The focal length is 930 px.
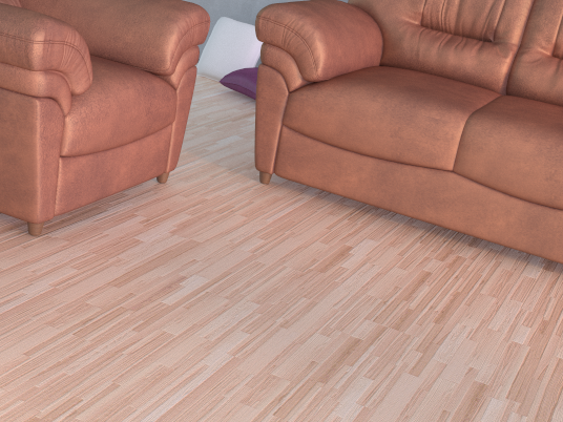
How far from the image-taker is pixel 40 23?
237cm

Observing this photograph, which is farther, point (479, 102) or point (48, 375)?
point (479, 102)

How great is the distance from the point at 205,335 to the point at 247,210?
0.95 meters

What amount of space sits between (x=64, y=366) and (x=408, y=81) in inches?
73.4

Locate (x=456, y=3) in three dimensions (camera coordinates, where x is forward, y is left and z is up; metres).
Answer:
(3.70, -0.69, 0.82)

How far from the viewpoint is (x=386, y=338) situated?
2.42 meters

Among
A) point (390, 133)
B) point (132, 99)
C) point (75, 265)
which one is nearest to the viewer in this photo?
point (75, 265)

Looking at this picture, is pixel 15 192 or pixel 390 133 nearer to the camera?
pixel 15 192

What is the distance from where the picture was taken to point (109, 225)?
2.82 metres

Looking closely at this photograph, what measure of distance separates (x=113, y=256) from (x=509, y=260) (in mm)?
1353

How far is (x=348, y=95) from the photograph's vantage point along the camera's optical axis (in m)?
3.22

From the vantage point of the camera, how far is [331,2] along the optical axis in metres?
3.63

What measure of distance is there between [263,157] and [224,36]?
177cm

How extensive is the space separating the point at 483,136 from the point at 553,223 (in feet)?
1.18

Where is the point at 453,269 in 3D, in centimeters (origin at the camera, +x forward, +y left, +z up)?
(297, -55, -19)

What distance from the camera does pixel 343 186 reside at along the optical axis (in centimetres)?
330

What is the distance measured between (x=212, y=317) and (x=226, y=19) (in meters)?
3.01

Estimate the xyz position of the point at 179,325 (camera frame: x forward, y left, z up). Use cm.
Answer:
(228, 25, -28)

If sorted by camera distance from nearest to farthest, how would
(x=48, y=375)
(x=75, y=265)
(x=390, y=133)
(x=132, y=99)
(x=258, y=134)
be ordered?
(x=48, y=375) → (x=75, y=265) → (x=132, y=99) → (x=390, y=133) → (x=258, y=134)

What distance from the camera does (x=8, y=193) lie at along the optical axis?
8.49ft

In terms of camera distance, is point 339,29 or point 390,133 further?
point 339,29

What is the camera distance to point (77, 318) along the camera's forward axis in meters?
2.23

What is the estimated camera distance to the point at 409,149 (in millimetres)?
3152
